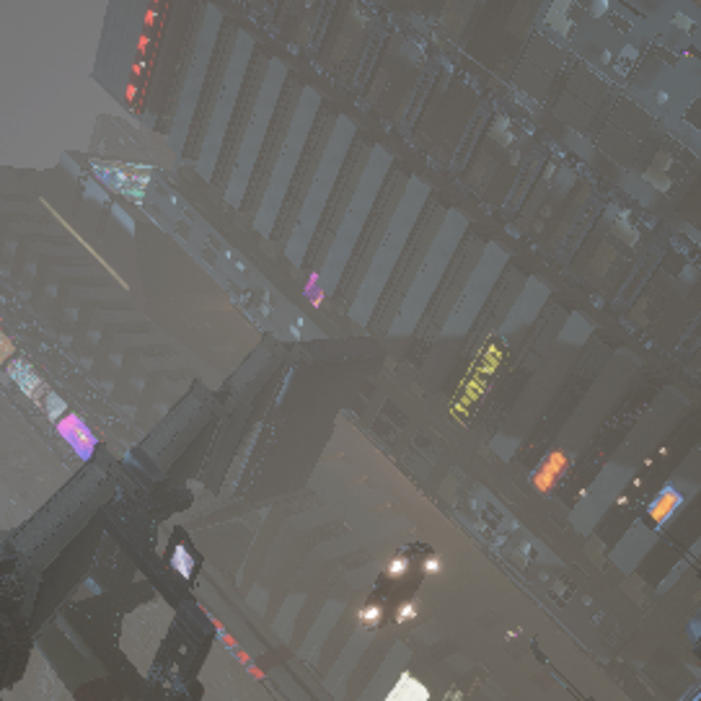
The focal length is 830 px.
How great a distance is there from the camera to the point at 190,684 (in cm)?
2880

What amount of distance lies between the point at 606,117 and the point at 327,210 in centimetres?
1716

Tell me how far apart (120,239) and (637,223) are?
46712 millimetres

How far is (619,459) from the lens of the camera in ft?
129

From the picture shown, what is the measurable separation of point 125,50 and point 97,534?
127 ft

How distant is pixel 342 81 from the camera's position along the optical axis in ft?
169

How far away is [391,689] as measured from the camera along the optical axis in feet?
175

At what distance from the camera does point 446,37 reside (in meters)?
48.3

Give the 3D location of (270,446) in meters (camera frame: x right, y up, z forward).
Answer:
(-4.41, -5.90, 50.27)

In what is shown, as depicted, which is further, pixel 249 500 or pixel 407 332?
pixel 249 500

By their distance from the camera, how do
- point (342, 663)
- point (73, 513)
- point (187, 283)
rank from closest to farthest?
1. point (73, 513)
2. point (342, 663)
3. point (187, 283)

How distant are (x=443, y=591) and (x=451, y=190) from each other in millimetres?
28290

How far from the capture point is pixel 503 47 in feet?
157

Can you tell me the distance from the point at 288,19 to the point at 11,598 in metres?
39.7

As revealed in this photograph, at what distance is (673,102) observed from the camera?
39.9 metres

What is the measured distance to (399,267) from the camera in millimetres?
48617

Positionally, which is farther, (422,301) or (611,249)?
(422,301)

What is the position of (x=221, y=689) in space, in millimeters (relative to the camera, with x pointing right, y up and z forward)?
(-12397, -32836, 79323)

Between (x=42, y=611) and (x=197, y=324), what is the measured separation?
47871mm

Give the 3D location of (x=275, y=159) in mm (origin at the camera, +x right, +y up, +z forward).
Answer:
(-3824, 10749, 54441)

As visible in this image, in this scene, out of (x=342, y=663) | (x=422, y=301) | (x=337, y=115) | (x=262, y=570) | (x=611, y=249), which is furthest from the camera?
(x=262, y=570)

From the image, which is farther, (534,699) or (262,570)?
(262,570)

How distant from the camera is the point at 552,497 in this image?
4561cm
